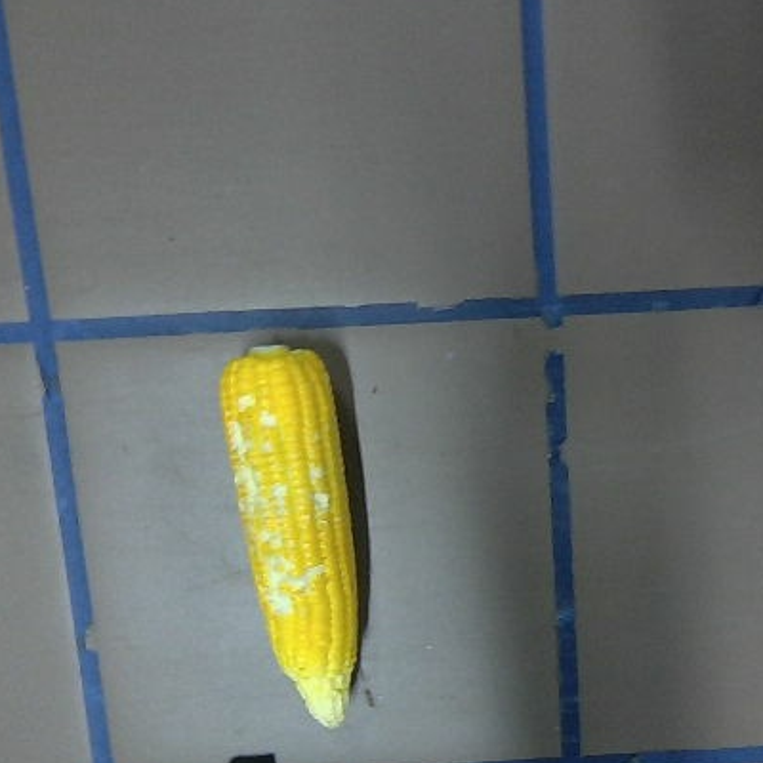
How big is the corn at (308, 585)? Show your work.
Actual size ≈ 18.3 cm
Edge pixels: (267, 348), (333, 725)
Apparent size = sqrt((333 - 267)^2 + (725 - 348)^2) = 383 px
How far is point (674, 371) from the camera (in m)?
0.404
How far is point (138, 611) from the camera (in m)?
0.431
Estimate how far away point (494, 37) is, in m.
0.376
